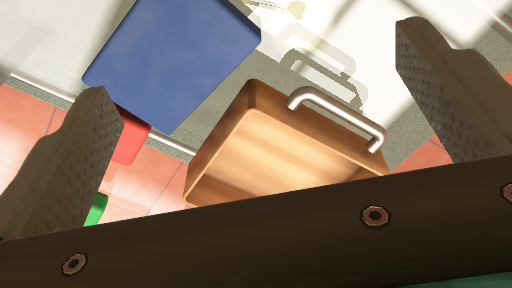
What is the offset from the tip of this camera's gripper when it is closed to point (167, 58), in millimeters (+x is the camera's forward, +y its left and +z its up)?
(160, 68, 42)

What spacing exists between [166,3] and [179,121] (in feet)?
0.349

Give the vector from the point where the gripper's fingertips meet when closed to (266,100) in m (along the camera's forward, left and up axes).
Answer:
(0.175, -0.012, 0.010)

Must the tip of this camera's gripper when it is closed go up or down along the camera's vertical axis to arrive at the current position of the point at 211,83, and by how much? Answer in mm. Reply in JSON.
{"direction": "up", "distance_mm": 25}

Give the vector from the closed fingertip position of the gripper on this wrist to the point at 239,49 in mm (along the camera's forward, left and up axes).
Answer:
(156, 10, 49)

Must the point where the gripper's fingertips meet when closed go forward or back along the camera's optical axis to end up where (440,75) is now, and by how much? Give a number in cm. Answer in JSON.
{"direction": "back", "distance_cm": 4.4}

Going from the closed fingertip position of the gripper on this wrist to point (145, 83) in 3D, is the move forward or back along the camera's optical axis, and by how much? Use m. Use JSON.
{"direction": "forward", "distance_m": 0.174}

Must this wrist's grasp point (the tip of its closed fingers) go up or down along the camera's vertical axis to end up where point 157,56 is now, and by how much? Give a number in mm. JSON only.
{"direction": "up", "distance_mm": 44}

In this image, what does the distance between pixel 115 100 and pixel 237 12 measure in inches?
5.11

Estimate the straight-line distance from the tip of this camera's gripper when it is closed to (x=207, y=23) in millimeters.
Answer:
160

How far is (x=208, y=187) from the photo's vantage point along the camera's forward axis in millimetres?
404

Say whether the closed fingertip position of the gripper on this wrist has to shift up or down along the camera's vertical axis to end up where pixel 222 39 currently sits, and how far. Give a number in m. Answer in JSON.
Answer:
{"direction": "up", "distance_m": 0.055}

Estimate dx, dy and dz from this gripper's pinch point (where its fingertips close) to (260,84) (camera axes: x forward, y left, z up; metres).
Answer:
(0.189, -0.007, 0.026)

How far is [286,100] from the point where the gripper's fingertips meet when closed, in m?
0.175

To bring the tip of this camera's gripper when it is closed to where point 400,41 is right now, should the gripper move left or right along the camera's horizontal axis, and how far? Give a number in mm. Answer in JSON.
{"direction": "right", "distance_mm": 53}

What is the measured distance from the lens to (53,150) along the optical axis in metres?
0.120

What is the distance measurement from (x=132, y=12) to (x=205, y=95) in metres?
0.087

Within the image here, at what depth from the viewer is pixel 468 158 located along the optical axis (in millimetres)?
97

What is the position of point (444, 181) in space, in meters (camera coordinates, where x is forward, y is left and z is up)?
(0.062, -0.030, -0.006)

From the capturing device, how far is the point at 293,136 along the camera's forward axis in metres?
0.386
